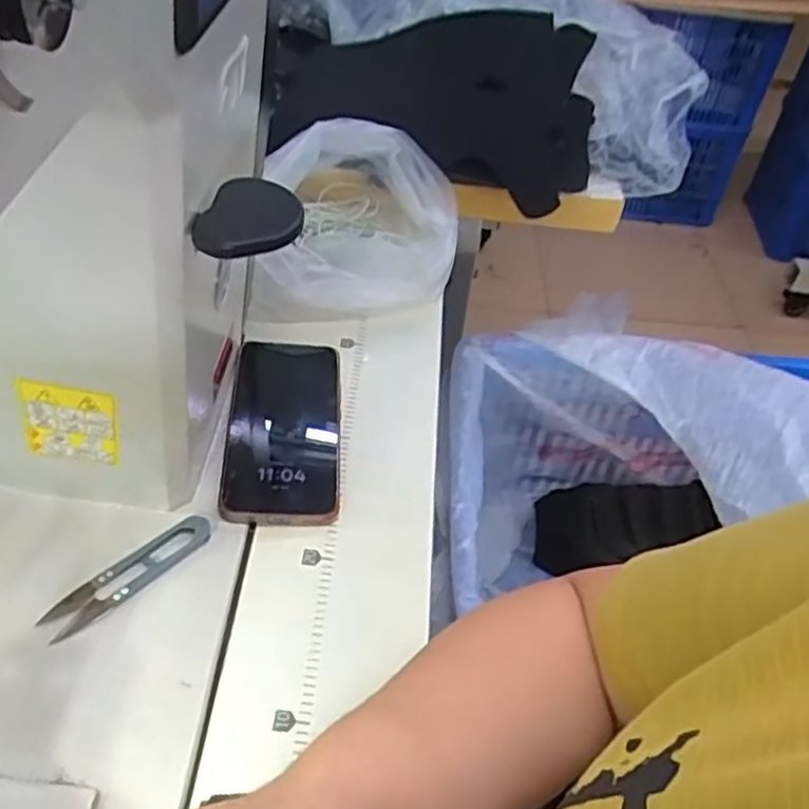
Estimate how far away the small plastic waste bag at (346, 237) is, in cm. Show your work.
Edges: (258, 259), (454, 259)
True size ≈ 16.7 cm
Size in the image = 454 − 258 = 196 px
Focal length ≈ 740 px
Distance from the camera = focal length × true size / size in the image = 740 × 16.7 / 196 = 63.1 cm
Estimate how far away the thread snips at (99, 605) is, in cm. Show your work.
Edges: (36, 627), (201, 515)
True size ≈ 11.4 cm
Size in the image = √((201 − 36)² + (627 − 515)²) = 199 px
Distance from the camera = focal length × true size / size in the image = 740 × 11.4 / 199 = 42.4 cm
